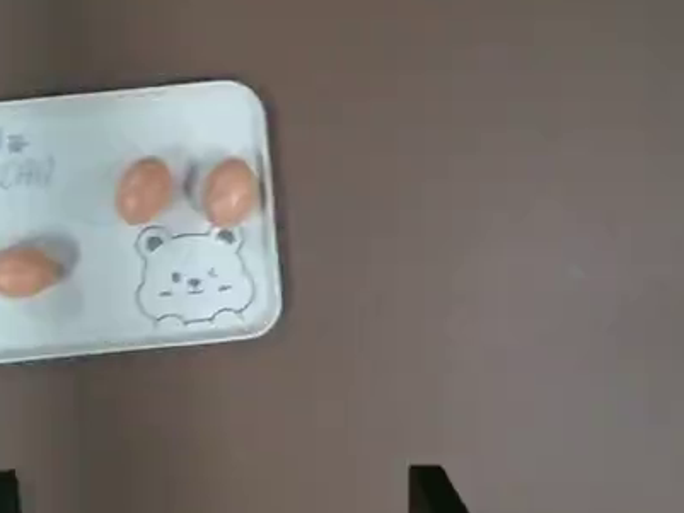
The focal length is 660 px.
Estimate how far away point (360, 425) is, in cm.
59.0
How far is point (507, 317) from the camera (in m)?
0.585
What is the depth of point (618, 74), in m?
0.569
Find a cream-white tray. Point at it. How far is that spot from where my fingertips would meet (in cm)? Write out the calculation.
Where the fingertips would meet: pixel (220, 471), depth ≈ 15.6 cm
Cream-white tray: pixel (75, 322), depth ≈ 57.6 cm
Ahead = object depth − fingertip depth = 57.6 − 15.6 = 42.0 cm
Right of the fingertips ≈ -14.9 cm
Down from the fingertips ≈ 1.8 cm
Distance = √(ahead² + right² + down²) = √(42.0² + (-14.9)² + 1.8²) = 44.6 cm
